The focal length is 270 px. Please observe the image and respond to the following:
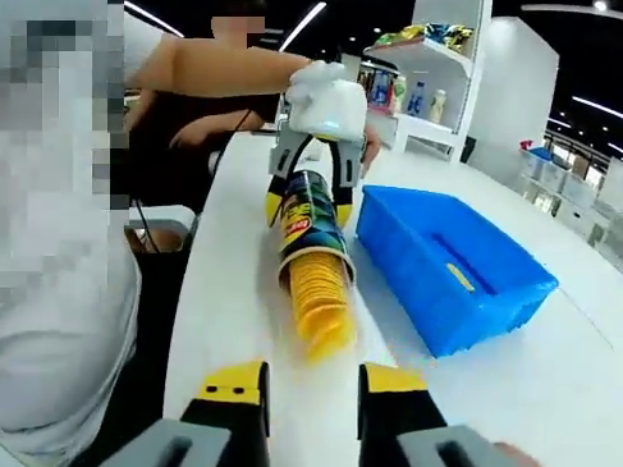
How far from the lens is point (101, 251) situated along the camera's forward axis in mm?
202

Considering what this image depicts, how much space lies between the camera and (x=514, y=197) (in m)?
0.85

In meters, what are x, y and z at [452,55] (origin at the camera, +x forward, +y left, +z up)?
(0.876, -0.608, 0.782)

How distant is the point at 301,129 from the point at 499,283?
30.2 centimetres

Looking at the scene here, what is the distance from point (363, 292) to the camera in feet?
0.90

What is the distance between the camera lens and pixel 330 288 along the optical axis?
0.19m

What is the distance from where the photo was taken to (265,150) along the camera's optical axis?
2.425 feet

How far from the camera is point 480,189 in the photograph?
0.80 m

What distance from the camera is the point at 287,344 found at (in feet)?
0.67

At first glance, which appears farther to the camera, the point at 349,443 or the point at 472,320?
the point at 472,320

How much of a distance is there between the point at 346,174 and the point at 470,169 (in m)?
1.11

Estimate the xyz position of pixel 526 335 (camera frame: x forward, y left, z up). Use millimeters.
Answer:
(230, -255, -122)

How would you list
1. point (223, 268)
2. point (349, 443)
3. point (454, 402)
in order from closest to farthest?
point (349, 443)
point (454, 402)
point (223, 268)

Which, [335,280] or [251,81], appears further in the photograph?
[251,81]

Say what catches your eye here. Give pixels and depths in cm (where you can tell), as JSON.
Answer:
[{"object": "chips", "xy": [323, 303], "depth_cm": 18.2}, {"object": "table", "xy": [241, 311], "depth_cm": 22.7}, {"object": "blue box", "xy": [457, 271]}, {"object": "can", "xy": [314, 221], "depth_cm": 25.1}, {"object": "light shirt", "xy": [26, 260]}]

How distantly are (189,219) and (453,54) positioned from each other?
3.950 feet

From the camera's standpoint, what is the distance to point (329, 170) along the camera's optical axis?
649mm

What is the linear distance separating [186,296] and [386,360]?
0.617ft
